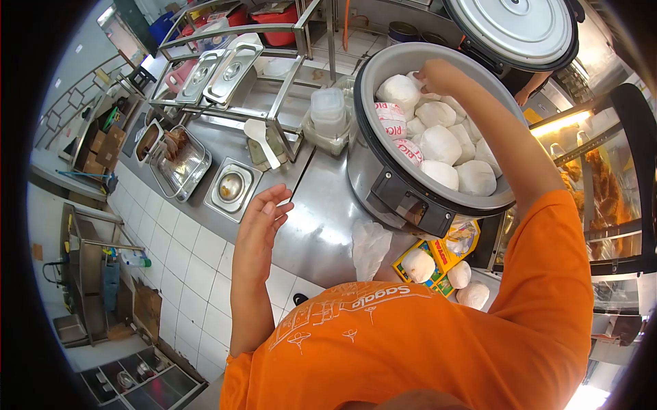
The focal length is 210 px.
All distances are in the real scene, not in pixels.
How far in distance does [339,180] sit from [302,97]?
333 mm

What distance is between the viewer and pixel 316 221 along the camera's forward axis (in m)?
0.563

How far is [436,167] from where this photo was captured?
33.3 cm

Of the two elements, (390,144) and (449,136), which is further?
(449,136)

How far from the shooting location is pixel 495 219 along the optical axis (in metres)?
0.537

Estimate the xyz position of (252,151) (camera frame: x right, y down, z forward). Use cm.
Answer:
(-27.5, -15.0, 54.3)

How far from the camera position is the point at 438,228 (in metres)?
0.261

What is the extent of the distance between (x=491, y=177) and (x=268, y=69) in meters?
0.790

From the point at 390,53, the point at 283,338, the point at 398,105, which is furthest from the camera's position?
the point at 398,105

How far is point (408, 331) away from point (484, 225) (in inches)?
20.86

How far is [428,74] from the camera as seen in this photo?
1.007ft

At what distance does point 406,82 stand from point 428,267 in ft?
1.445

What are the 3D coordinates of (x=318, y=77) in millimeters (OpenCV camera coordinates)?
(-114, -465, 668)

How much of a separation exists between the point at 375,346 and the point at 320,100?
492mm

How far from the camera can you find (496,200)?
10.31 inches

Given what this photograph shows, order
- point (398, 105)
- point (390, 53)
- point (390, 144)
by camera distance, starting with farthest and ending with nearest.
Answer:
point (398, 105)
point (390, 53)
point (390, 144)

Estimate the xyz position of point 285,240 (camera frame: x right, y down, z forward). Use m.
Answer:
(-0.171, 0.100, 0.546)

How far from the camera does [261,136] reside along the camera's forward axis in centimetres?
53.0

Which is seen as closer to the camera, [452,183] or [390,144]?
[390,144]

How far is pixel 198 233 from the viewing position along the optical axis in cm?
136.9

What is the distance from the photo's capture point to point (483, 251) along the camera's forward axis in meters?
0.535

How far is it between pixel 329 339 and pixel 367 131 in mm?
269
